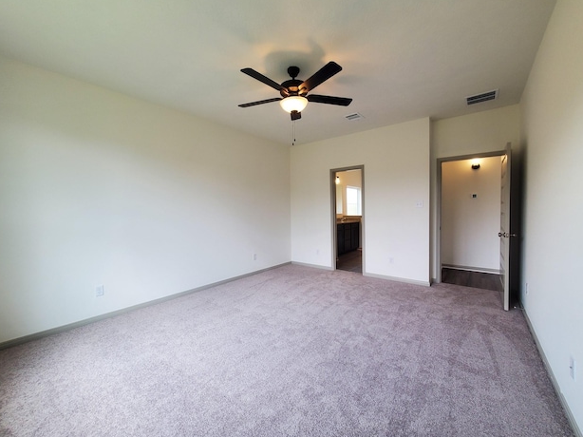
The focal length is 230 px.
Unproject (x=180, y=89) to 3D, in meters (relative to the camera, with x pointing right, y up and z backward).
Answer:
(-1.38, 1.60, -2.84)

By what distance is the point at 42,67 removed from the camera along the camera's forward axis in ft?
7.71

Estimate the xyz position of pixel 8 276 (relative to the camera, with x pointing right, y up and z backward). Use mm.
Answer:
(-2760, -564, -2227)

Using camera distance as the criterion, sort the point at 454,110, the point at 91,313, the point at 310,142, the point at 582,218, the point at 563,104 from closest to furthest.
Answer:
the point at 582,218
the point at 563,104
the point at 91,313
the point at 454,110
the point at 310,142

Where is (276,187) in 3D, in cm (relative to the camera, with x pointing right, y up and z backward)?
(-35, 71, -525)

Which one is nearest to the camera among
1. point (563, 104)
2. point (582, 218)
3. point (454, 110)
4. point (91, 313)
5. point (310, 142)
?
point (582, 218)

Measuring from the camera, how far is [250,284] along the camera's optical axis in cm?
411

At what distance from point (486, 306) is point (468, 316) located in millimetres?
519

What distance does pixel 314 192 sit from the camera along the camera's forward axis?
208 inches

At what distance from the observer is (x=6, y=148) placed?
219 cm

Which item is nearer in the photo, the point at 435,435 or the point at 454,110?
the point at 435,435

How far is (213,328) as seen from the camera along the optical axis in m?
2.63

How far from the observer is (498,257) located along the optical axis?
4630 millimetres

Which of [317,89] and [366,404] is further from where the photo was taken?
[317,89]

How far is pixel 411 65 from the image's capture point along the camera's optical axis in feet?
7.94

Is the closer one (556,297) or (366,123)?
(556,297)

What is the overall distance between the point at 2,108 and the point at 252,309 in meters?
3.31

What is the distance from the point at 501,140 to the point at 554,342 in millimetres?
3029

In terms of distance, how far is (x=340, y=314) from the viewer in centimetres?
293

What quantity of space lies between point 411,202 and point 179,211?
3.82 metres

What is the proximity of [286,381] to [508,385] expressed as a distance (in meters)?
1.63

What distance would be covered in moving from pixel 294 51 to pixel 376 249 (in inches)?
138

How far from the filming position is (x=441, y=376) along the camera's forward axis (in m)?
1.85
